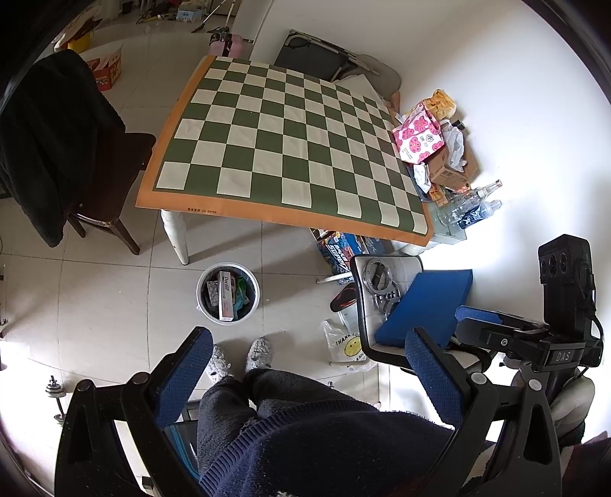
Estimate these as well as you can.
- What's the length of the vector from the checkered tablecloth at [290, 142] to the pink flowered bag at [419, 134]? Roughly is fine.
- approx. 506 mm
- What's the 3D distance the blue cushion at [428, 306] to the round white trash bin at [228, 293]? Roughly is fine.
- approx. 788 mm
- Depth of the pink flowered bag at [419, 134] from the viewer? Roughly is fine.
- approx. 710 mm
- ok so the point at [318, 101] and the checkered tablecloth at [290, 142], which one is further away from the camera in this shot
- the point at [318, 101]
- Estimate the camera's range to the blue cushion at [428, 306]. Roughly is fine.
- approx. 836 mm
